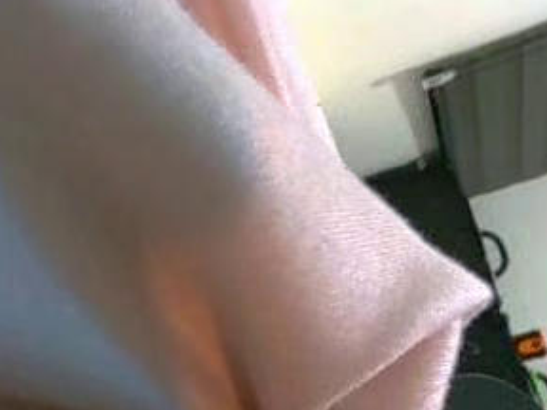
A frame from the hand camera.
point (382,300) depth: 6.7 centimeters
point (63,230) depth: 7.0 centimeters
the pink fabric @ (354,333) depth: 6.6 centimeters
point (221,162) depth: 6.5 centimeters
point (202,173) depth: 6.6 centimeters
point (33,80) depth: 6.5 centimeters
